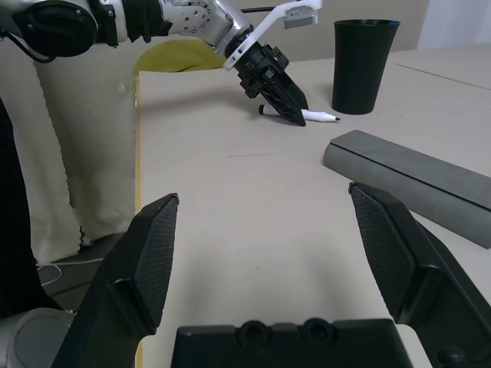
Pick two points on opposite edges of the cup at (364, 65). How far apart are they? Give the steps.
True size ≈ 11.9 cm
Edge pixels: (363, 112), (367, 19)
Size in the image = √((367 − 363)² + (112 − 19)²) = 93 px
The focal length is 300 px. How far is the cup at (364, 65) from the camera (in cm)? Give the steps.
Distance = focal length × true size / size in the image = 300 × 11.9 / 93 = 38.4 cm
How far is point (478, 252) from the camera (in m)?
0.22
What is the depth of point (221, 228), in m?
0.23
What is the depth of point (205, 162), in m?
0.31
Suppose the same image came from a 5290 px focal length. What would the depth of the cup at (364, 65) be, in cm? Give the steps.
Distance = focal length × true size / size in the image = 5290 × 11.9 / 93 = 676.9 cm
